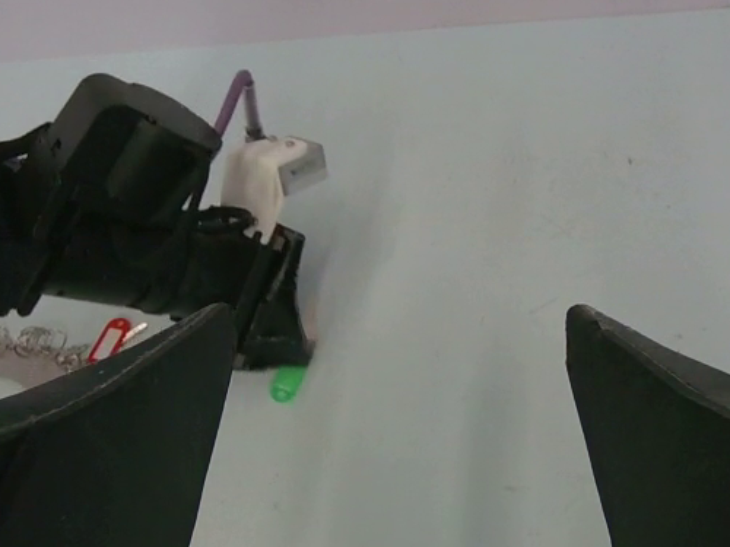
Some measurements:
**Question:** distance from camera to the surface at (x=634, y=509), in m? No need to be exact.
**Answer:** 0.10 metres

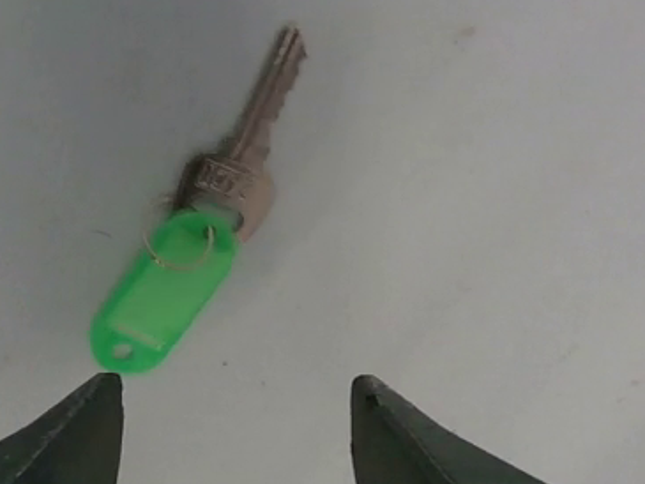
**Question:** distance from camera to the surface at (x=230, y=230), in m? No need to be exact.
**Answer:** 0.17 metres

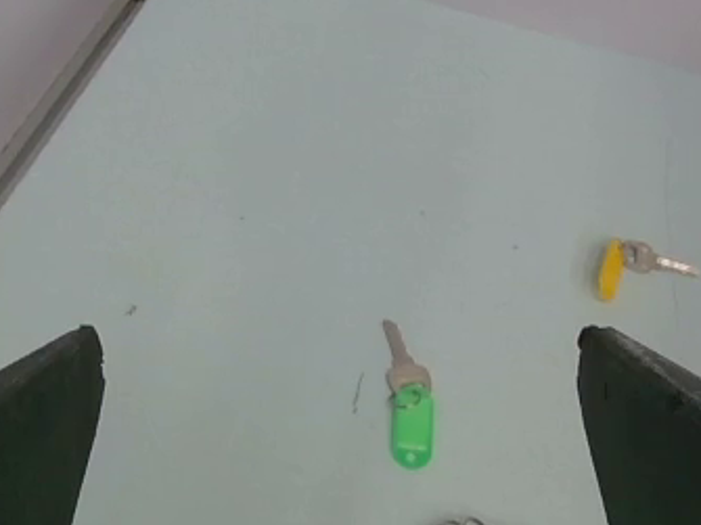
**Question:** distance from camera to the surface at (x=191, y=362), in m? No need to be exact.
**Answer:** 0.46 metres

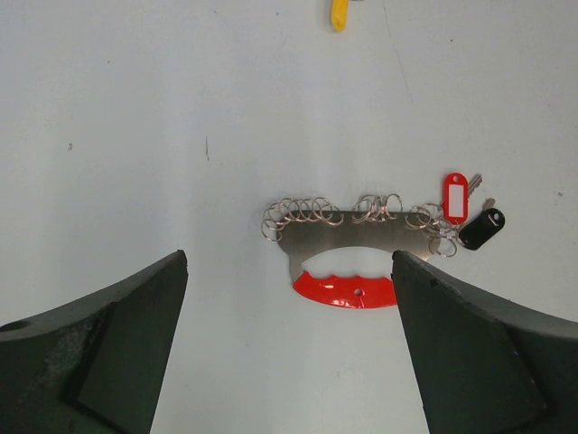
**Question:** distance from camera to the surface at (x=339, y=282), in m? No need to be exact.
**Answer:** 0.32 metres

